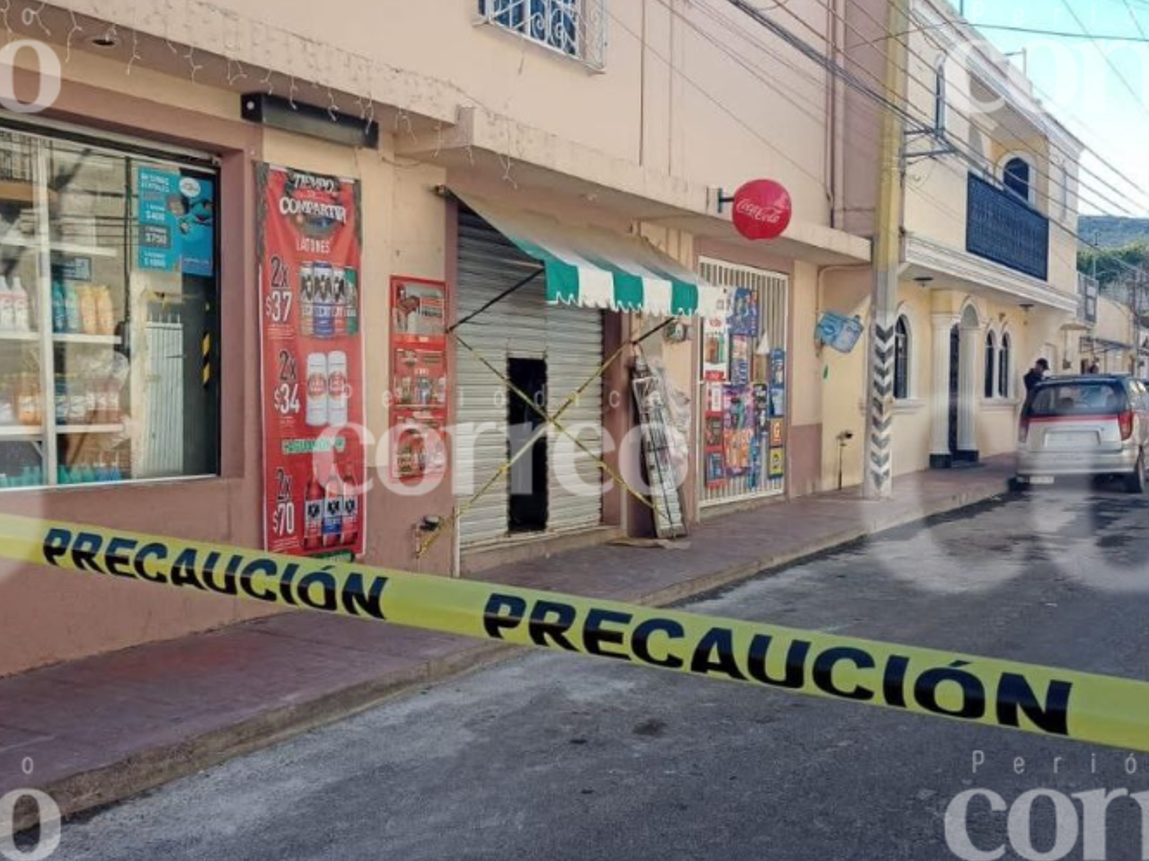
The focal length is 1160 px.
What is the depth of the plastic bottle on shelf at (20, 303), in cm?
714.5
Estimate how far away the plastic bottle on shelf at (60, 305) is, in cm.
736.7
